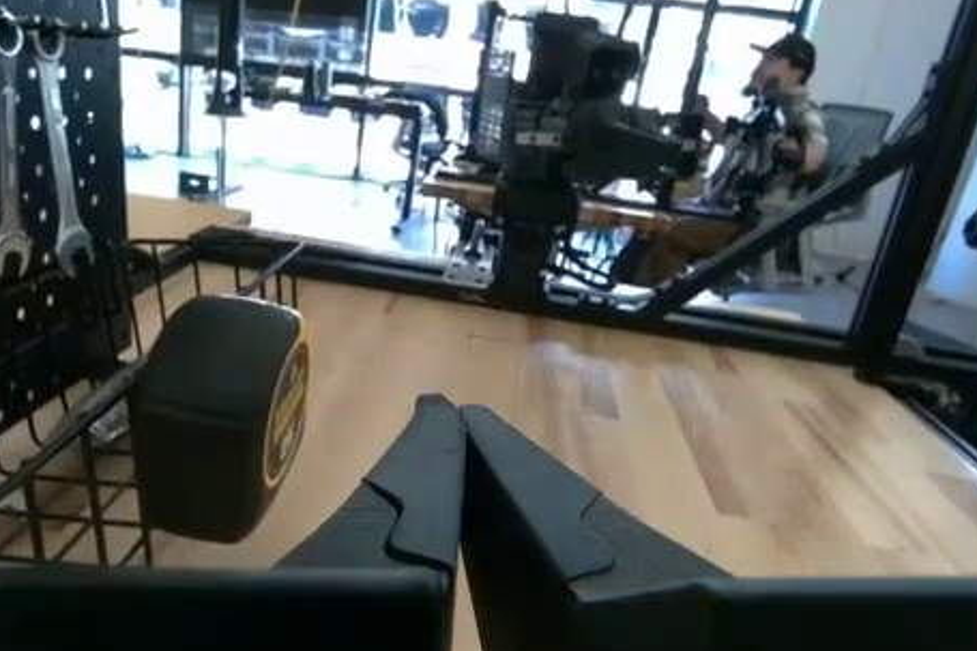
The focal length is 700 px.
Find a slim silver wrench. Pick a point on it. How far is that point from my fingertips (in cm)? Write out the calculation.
Where the fingertips would meet: at (459, 438), depth: about 11.0 cm
Slim silver wrench: at (5, 37), depth: about 33.2 cm
Ahead = object depth - fingertip depth = 33.2 - 11.0 = 22.2 cm
Right of the fingertips: about -19.8 cm
Down from the fingertips: about -15.3 cm
Distance = sqrt(ahead^2 + right^2 + down^2) = sqrt(22.2^2 + (-19.8)^2 + (-15.3)^2) = 33.5 cm
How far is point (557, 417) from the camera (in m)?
0.447
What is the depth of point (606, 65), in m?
0.533
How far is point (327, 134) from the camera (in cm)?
380.3
